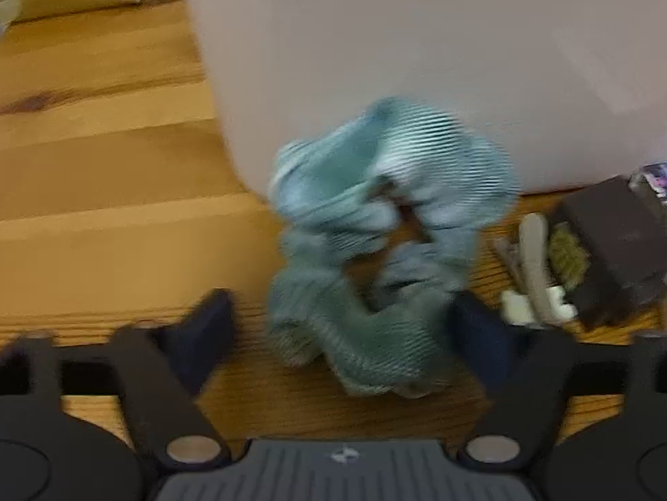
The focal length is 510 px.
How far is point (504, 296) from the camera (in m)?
0.17
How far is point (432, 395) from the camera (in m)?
0.15
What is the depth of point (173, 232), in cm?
19.3
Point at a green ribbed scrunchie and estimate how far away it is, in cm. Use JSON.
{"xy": [383, 341], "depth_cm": 13.4}
